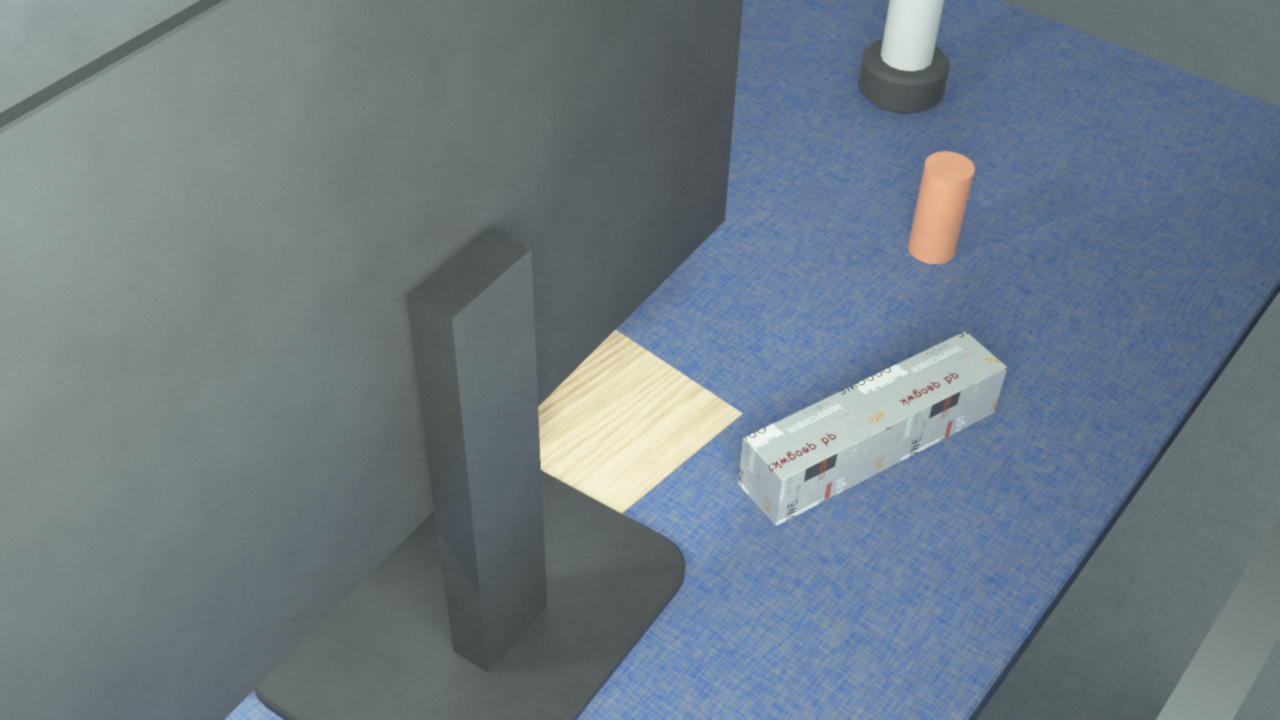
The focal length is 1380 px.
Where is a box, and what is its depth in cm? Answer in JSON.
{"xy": [869, 427], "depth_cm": 85.7}
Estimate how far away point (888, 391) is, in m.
0.880
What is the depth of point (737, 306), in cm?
100.1
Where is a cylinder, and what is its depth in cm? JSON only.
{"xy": [940, 207], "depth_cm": 100.2}
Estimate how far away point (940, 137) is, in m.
1.155
